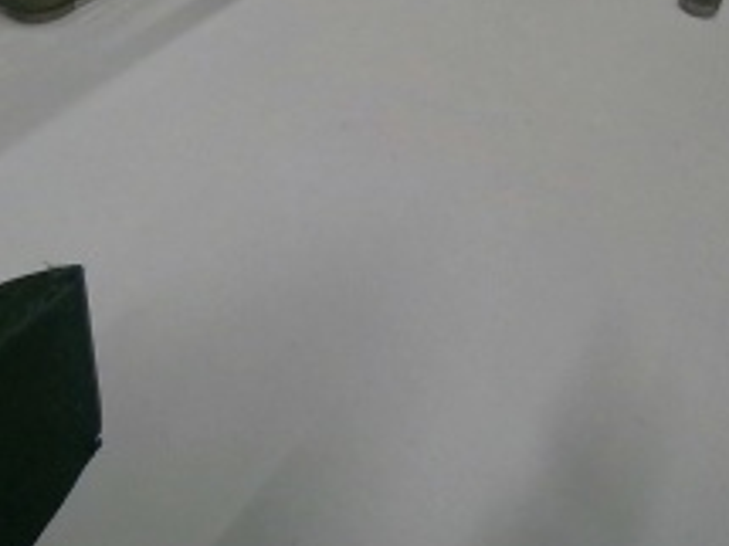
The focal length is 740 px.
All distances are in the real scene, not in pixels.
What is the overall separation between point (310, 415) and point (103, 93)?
10.8 cm

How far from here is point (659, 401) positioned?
0.501 feet

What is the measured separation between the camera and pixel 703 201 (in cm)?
19.2

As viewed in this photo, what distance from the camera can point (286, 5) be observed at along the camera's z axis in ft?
0.75

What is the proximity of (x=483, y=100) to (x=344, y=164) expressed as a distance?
50 millimetres

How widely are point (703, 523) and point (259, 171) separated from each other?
0.12m

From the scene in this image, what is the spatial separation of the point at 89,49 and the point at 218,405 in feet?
0.39

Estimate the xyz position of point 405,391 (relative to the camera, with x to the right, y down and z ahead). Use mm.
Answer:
(8, 24, 149)

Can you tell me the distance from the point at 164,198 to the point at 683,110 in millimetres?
153

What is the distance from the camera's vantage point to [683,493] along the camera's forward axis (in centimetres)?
14.1

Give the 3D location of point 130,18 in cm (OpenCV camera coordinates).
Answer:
(-6.9, -7.5, 21.6)

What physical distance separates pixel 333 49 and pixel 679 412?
0.14 m

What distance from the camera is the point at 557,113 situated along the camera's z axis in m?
0.21

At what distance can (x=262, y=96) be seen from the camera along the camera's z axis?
0.20 metres

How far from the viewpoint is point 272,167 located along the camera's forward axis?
0.18 metres

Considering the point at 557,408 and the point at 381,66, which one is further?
the point at 381,66

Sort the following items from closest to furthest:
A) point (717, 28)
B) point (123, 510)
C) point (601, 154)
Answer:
point (123, 510) → point (601, 154) → point (717, 28)

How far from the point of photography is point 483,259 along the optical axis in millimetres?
172

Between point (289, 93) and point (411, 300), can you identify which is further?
point (289, 93)

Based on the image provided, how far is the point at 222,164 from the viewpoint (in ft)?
0.60

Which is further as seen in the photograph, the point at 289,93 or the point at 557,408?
the point at 289,93

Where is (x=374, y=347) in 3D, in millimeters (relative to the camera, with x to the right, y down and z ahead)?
(2, 15, 155)

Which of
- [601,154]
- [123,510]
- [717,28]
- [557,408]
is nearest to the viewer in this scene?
[123,510]
